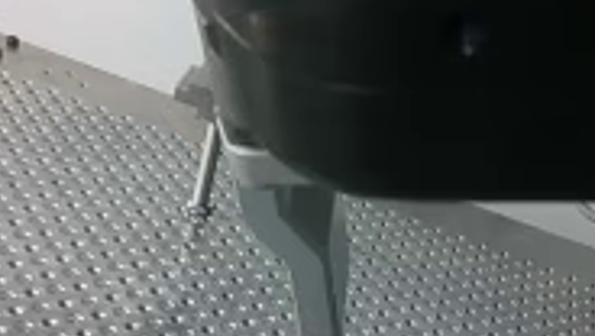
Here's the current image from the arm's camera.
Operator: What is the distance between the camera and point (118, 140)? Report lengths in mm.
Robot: 785 millimetres
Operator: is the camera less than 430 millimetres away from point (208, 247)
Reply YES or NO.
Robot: NO
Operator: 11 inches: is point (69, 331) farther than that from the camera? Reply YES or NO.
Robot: YES
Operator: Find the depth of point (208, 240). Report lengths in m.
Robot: 0.696 metres
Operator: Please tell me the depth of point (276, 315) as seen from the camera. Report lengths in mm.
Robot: 641 millimetres
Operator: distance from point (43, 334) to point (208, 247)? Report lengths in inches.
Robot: 5.8 inches
